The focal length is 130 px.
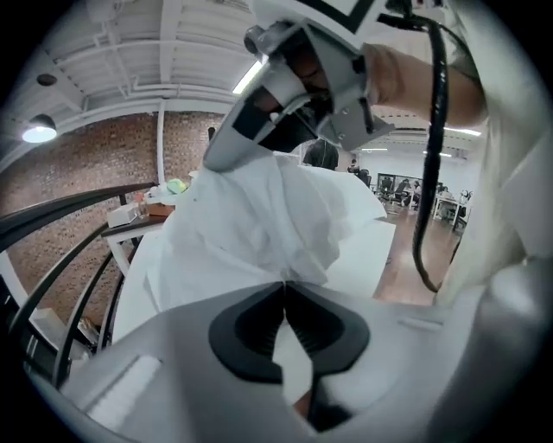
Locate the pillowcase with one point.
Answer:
(276, 224)

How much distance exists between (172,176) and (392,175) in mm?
7759

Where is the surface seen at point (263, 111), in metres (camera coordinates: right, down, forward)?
(-0.011, -0.074, 0.075)

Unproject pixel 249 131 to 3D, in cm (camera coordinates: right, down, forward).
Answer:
(-2.2, -6.3, 8.3)

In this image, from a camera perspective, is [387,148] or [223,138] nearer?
[223,138]

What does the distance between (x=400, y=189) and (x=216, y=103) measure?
244.19 inches

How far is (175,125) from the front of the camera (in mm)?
1833

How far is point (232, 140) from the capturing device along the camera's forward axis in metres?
0.09

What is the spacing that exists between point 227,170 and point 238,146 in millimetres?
24

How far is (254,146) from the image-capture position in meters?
0.10

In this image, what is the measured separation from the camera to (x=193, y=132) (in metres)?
2.08

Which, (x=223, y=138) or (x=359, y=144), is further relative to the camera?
(x=359, y=144)

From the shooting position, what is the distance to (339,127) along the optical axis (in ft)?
0.32

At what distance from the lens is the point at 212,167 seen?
0.340 feet

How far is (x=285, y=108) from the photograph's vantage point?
76 millimetres

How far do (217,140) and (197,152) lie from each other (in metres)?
3.02

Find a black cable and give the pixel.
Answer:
(428, 173)

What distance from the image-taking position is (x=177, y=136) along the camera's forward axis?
192.1 cm

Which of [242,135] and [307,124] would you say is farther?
[307,124]
